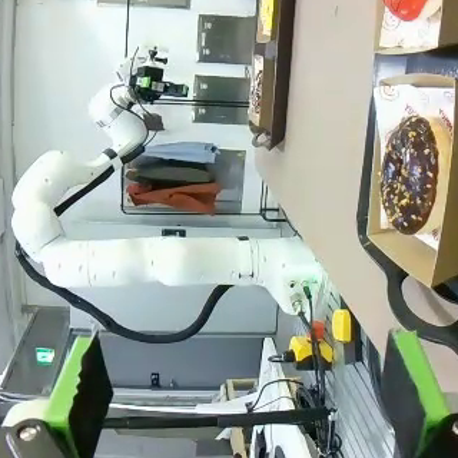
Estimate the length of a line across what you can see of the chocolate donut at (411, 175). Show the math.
Actual size ≈ 8.7 cm
Opposite edges: (406, 234), (421, 117)
Apparent size = sqrt((421 - 406)^2 + (234 - 117)^2) = 118 px
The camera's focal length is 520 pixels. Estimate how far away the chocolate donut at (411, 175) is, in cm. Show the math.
Depth = focal length * actual size / apparent size = 520 * 8.7 / 118 = 38.3 cm
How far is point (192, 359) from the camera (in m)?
4.890
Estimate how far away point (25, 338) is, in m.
4.734
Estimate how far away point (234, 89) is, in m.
4.441
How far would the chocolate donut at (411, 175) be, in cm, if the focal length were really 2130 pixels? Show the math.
Depth = focal length * actual size / apparent size = 2130 * 8.7 / 118 = 157.0 cm
